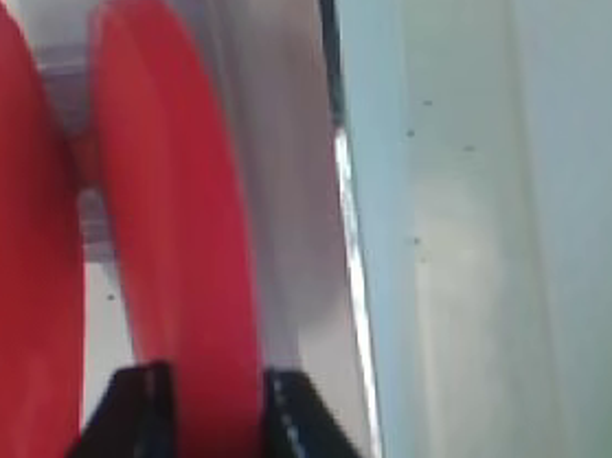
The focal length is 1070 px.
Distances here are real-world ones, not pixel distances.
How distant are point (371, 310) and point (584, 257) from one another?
37 mm

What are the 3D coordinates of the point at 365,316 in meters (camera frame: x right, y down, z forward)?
(0.010, 0.015, 0.191)

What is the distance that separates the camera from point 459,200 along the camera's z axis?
0.182 m

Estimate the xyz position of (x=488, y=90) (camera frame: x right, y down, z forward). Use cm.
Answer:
(2.8, -2.2, 17.1)

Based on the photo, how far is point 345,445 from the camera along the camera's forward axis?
0.328 feet

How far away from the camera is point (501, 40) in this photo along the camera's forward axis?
16.7 centimetres

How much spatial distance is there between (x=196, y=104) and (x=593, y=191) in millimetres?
93

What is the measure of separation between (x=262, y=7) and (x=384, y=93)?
0.079 ft

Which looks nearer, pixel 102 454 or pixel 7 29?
pixel 102 454

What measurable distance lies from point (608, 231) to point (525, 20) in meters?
0.040

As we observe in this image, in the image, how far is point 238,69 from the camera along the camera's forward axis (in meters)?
0.169

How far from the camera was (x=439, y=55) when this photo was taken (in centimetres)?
16.9

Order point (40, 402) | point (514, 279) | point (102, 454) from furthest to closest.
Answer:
point (514, 279) > point (40, 402) > point (102, 454)

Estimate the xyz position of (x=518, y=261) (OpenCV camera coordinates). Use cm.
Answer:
(3.6, 0.5, 18.7)

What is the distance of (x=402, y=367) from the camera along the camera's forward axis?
7.80 inches

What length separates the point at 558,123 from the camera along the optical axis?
0.570 feet

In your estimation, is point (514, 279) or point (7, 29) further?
point (514, 279)

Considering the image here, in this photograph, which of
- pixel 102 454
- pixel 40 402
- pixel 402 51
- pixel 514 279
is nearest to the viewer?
pixel 102 454

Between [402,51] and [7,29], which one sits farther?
[402,51]

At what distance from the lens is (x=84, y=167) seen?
168 millimetres

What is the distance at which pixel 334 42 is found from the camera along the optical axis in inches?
6.58

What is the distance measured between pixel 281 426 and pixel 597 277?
0.100m
